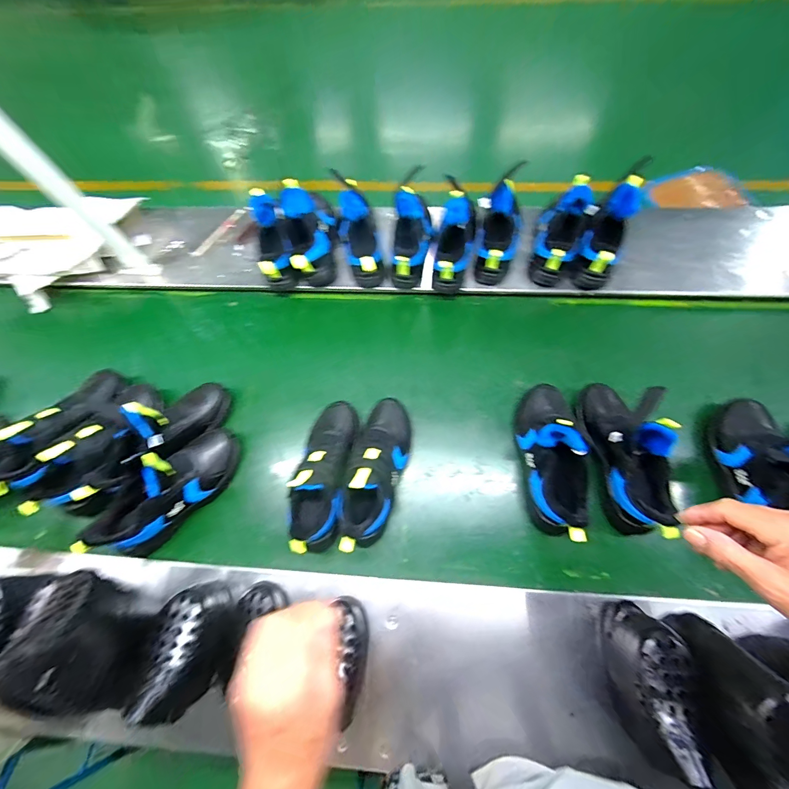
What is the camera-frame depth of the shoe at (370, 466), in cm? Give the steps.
Edges: (397, 399), (345, 553)
True span across the line of sight: about 28.5 cm
Span in the image = sqrt((397 - 345)^2 + (553 - 399)^2) = 163 px
Focal length: about 350 px
Depth = focal length * true span / span in the image = 350 * 28.5 / 163 = 61.2 cm
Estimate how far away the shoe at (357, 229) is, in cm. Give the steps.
Edges: (337, 170), (361, 287)
True span across the line of sight: about 25.9 cm
Span in the image = sqrt((361 - 337)^2 + (287 - 170)^2) = 119 px
Depth = focal length * true span / span in the image = 350 * 25.9 / 119 = 76.2 cm
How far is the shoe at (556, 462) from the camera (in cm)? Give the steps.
Edges: (543, 384), (572, 541)
True span across the line of sight: about 26.8 cm
Span in the image = sqrt((572 - 543)^2 + (541 - 384)^2) = 160 px
Depth = focal length * true span / span in the image = 350 * 26.8 / 160 = 58.6 cm
